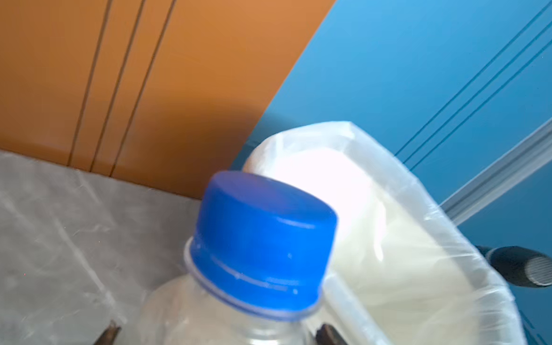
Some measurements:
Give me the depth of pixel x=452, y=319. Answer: 35.6 centimetres, roughly.
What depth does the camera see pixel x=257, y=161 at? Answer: That's 26.2 centimetres.
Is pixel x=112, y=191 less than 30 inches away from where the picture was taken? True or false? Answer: true
